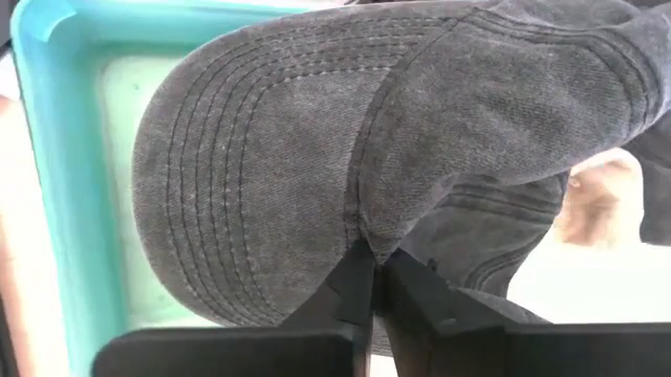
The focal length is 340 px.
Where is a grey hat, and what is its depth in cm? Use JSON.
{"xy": [354, 120], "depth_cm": 10.4}
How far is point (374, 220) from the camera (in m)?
0.096
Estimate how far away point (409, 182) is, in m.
0.094
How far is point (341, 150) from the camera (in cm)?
10.4
